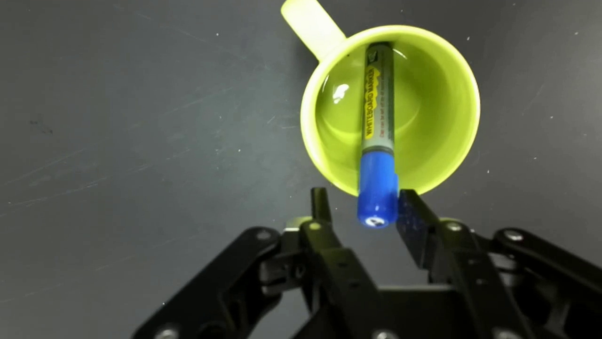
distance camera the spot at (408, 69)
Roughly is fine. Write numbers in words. nine inches
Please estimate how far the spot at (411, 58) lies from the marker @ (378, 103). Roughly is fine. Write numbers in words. two inches
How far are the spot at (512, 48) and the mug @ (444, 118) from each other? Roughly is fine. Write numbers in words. four inches
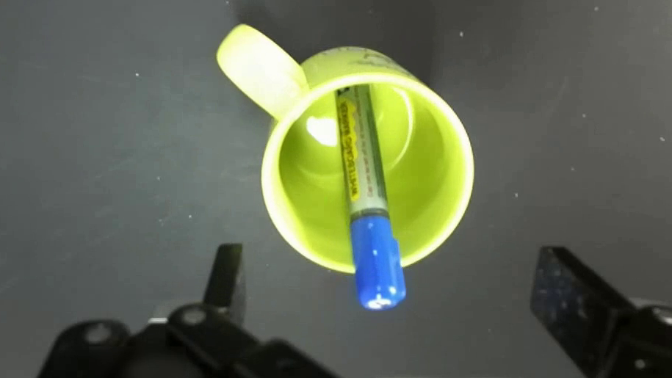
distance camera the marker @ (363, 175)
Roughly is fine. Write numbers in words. ten inches
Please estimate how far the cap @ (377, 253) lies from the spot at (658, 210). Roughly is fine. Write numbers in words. nine inches
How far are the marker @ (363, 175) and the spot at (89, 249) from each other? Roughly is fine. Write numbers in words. eight inches
